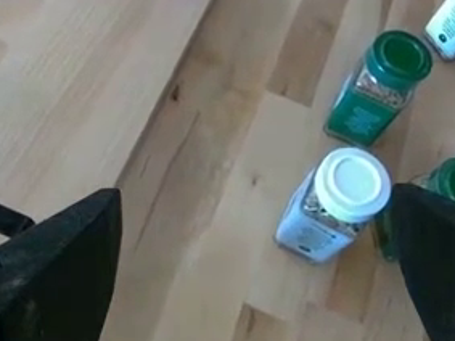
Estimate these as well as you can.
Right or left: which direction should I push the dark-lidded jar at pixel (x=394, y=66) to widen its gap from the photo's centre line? Right.
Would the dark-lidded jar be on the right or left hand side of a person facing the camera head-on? Left.
